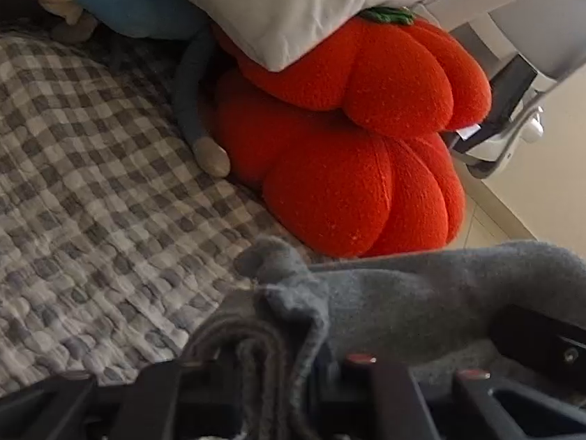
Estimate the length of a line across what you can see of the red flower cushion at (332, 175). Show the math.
True size: about 14.9 cm
Edges: (310, 246), (350, 120)
Apparent size = sqrt((350 - 310)^2 + (246 - 120)^2) = 132 px
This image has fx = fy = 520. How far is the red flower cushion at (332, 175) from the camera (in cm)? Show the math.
Distance = focal length * true size / apparent size = 520 * 14.9 / 132 = 58.7 cm
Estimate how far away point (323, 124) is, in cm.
57.9
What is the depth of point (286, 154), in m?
0.563
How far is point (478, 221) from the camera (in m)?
2.156
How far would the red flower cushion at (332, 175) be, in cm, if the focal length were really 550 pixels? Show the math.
Distance = focal length * true size / apparent size = 550 * 14.9 / 132 = 62.1 cm
